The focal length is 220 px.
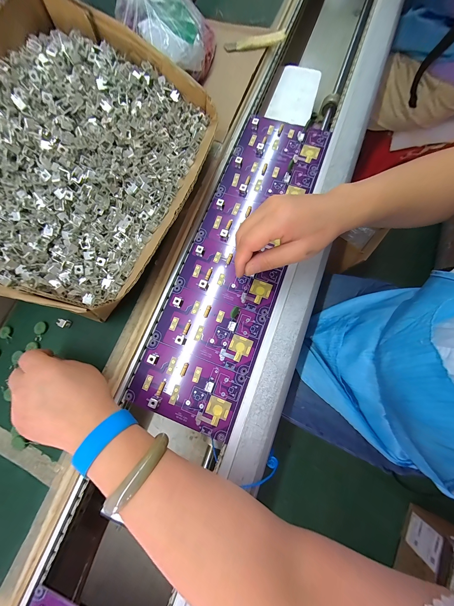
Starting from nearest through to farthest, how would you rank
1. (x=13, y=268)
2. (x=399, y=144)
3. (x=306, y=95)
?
(x=13, y=268) < (x=306, y=95) < (x=399, y=144)

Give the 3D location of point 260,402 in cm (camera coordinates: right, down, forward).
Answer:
(4.0, 12.1, 26.8)

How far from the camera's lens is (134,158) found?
0.301 meters

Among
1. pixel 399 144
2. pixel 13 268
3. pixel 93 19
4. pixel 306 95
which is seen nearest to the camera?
pixel 13 268

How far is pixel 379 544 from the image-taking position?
3.086 ft

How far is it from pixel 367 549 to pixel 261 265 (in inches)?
55.44

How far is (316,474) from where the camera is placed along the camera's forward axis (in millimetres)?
1125

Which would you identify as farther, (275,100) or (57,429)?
(275,100)

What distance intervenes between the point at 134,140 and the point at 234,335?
11.56 inches

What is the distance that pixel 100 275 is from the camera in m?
0.289

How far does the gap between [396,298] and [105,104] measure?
1.754 feet

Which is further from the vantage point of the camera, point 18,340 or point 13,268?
point 18,340

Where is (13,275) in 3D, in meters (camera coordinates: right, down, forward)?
(-0.249, -0.032, 0.256)

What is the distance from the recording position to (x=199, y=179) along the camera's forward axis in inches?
13.51

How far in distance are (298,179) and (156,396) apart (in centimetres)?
38.9

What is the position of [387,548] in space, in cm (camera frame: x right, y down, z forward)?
(67.9, 103.7, 93.1)

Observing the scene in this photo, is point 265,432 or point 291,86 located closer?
point 265,432

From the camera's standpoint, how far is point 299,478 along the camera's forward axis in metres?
1.126

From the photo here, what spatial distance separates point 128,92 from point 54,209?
192 millimetres

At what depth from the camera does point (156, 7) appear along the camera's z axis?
323 millimetres

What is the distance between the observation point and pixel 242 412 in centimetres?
27.2

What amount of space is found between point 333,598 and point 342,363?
0.927ft

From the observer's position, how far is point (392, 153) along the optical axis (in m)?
0.775
